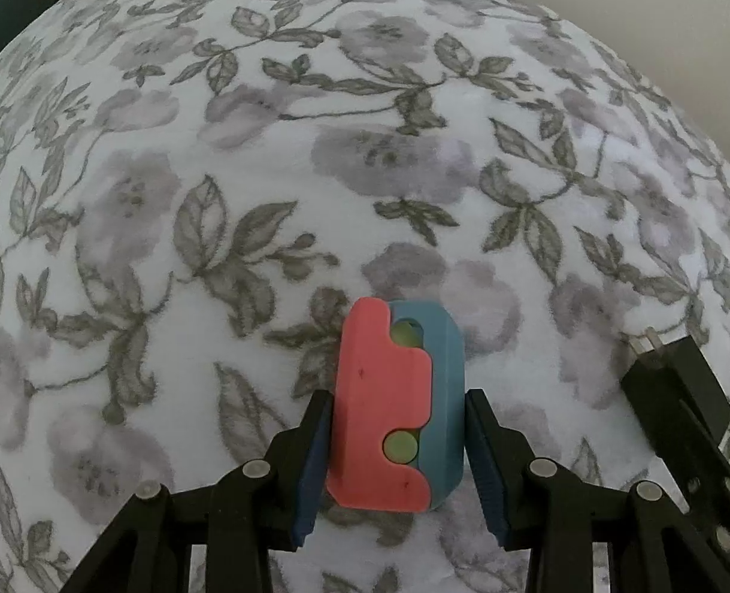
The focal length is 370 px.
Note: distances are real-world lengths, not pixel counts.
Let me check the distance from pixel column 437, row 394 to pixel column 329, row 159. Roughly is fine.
11 cm
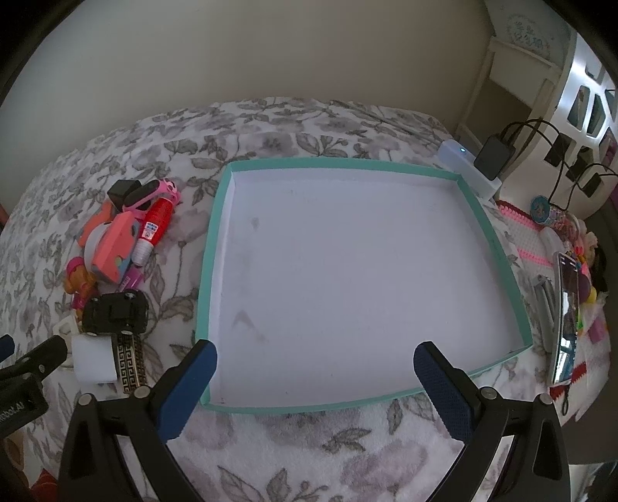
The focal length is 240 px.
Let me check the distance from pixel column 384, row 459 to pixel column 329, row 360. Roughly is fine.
9 cm
